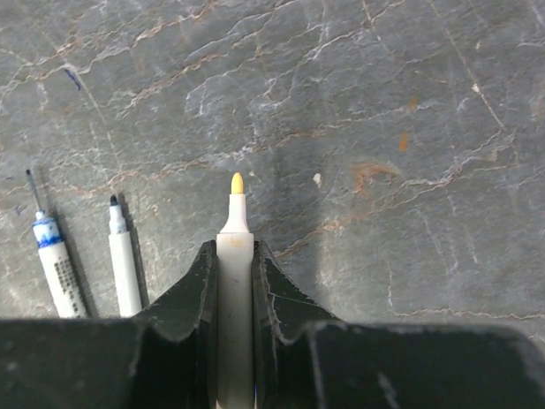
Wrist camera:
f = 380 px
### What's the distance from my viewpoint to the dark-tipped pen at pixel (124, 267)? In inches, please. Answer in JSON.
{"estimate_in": 6.4}

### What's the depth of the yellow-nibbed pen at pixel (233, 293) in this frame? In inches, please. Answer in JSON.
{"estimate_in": 4.7}

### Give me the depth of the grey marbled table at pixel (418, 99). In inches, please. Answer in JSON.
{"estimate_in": 6.3}

